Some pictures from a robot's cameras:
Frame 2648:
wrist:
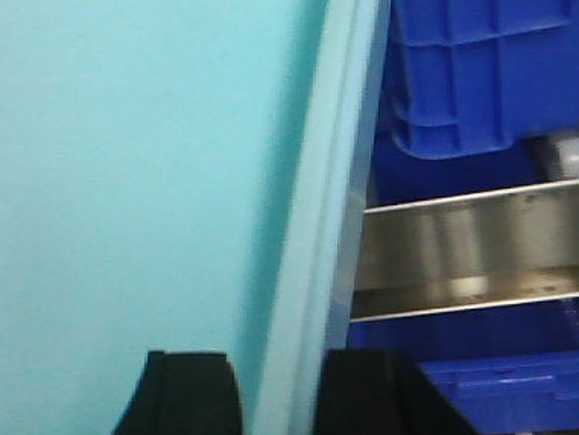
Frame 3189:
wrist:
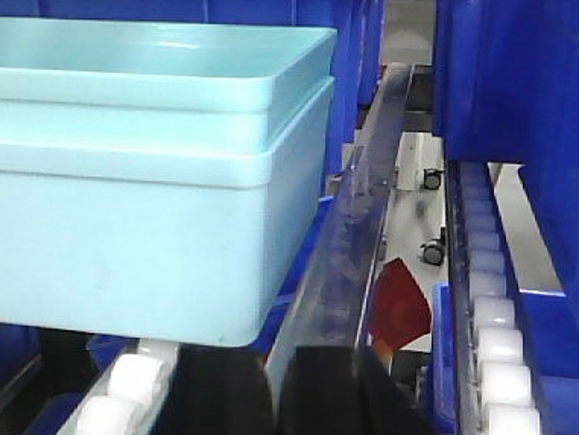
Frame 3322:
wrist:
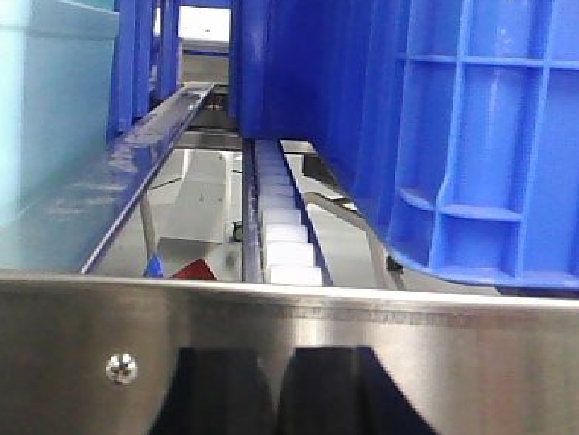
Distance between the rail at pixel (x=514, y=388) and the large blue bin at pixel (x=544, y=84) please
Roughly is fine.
10 cm.
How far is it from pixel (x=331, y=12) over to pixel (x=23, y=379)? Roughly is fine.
44 cm.
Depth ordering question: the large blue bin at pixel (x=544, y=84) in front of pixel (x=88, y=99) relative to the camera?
Yes.
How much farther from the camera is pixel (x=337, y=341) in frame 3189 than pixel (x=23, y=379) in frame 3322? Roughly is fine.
13 cm.
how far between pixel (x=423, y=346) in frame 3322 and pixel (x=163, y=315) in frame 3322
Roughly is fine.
8 cm.
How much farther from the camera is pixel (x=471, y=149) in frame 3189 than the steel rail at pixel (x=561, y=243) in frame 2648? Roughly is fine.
22 cm.
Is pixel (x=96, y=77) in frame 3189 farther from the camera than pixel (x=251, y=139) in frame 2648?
Yes.
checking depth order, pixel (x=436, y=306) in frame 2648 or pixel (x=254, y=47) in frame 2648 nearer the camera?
Pixel (x=254, y=47) in frame 2648.
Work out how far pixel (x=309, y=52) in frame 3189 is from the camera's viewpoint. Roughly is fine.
40 cm.
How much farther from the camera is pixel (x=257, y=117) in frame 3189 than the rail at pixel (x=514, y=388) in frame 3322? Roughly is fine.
9 cm.
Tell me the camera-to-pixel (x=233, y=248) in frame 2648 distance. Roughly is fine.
21 cm.
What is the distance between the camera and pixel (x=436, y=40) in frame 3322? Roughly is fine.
27 cm.
